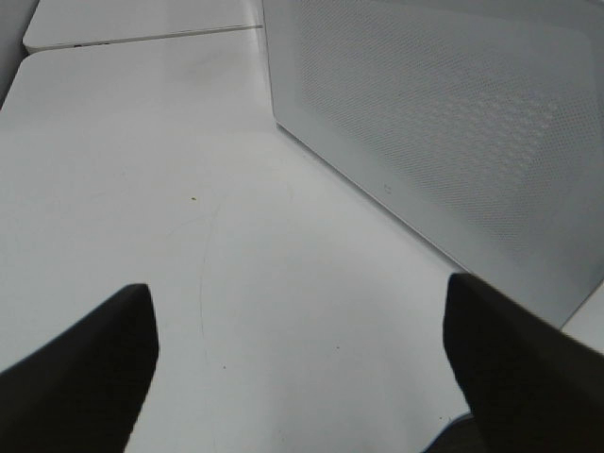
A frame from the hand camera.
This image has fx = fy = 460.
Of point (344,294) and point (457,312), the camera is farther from point (344,294).
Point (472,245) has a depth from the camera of 382 mm.
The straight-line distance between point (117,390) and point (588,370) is 89 mm.
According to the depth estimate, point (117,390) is 99 mm from the camera.
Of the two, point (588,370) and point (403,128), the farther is point (403,128).
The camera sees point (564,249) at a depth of 304 mm.
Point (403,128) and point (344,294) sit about 150 mm from each other.
